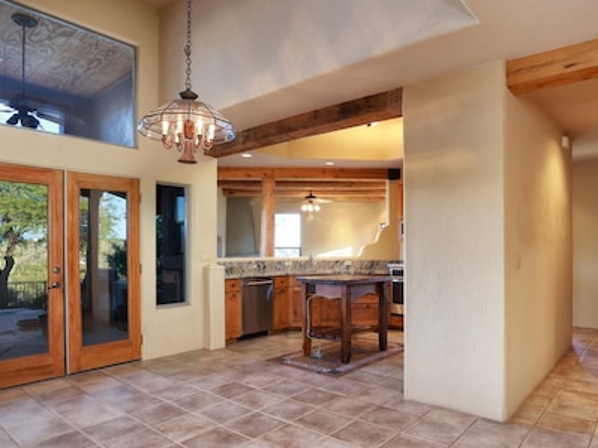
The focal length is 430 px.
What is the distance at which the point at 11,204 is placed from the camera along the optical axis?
4.09 metres

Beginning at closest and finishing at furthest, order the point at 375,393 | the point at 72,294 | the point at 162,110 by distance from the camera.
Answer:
the point at 162,110
the point at 375,393
the point at 72,294

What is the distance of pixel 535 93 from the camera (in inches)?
143

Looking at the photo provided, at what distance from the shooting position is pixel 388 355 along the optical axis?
16.2ft

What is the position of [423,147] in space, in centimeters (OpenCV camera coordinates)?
(102, -61, 350)

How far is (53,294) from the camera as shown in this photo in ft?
14.0

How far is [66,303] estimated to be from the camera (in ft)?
14.2

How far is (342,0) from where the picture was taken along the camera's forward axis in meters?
3.33

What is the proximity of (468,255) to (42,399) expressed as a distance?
3.73m

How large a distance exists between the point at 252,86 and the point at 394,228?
14.3 ft

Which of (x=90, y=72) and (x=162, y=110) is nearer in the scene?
(x=162, y=110)

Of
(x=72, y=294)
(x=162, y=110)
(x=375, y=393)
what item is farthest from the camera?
(x=72, y=294)

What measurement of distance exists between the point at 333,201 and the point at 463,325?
10175 millimetres

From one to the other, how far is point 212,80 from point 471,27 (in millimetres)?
2682

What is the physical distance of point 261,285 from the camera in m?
6.13

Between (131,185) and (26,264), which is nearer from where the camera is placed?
(26,264)

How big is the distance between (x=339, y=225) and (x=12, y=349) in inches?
407

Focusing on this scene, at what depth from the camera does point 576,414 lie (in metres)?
3.11

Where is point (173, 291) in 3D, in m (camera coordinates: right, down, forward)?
(-1.55, 0.85, 5.28)

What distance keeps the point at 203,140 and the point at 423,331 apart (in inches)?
89.8

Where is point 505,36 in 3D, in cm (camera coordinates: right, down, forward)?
(133, -119, 279)

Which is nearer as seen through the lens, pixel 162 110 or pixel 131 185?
pixel 162 110

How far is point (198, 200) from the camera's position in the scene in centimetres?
554
